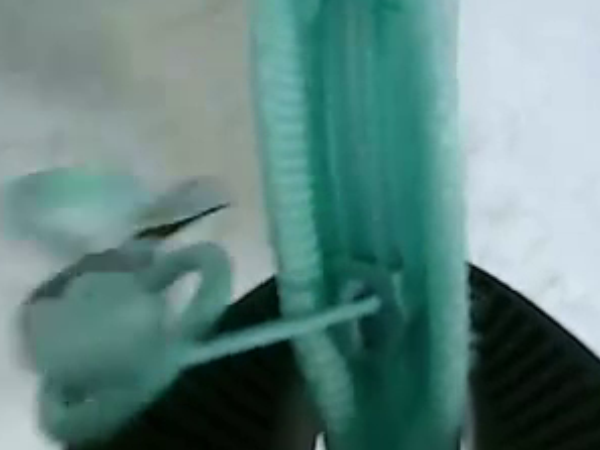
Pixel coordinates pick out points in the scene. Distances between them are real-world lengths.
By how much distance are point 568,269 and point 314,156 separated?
24.5cm

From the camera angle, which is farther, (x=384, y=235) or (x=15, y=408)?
(x=15, y=408)

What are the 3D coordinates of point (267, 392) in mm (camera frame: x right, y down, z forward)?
(-4, 20, 114)

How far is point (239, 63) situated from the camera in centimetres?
32.0

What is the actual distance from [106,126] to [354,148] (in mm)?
189

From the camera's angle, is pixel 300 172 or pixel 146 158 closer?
pixel 300 172

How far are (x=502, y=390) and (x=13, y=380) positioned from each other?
199 millimetres

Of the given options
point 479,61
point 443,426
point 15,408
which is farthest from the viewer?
point 479,61

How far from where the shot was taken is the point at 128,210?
299 millimetres

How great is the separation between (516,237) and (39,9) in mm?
184

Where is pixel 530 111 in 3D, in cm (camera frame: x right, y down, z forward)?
(9.2, -4.5, 35.6)

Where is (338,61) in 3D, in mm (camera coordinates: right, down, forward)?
(5, -23, 128)

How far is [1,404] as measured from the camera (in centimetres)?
27.9

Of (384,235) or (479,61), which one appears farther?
(479,61)

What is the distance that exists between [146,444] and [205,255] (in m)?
0.20

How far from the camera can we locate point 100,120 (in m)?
0.30

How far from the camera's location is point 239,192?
311 mm

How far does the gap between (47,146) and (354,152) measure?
0.617ft

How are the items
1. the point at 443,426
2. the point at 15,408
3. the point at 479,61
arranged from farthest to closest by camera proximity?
1. the point at 479,61
2. the point at 15,408
3. the point at 443,426

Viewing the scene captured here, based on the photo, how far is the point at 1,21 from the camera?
297 mm

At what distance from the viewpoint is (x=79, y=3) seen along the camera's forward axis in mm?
306

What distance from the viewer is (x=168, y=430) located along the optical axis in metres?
0.10

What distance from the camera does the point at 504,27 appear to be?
35.9cm
